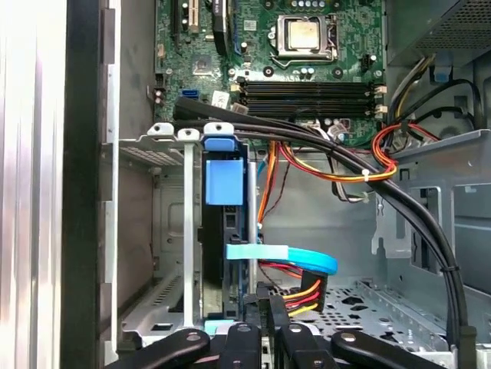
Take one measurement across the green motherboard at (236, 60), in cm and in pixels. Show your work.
Real span ≈ 24.5 cm
Edge pixels: (155, 60), (383, 60)
Apparent span = 383 - 155 = 228 px
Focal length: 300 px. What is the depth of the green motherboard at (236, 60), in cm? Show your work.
Depth = focal length · real span / apparent span = 300 · 24.5 / 228 = 32.2 cm
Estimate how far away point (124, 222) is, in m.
0.24
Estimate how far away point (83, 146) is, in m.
0.16
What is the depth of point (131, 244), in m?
0.25
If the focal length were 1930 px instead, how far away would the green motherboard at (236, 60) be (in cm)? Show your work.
Depth = focal length · real span / apparent span = 1930 · 24.5 / 228 = 207.4 cm
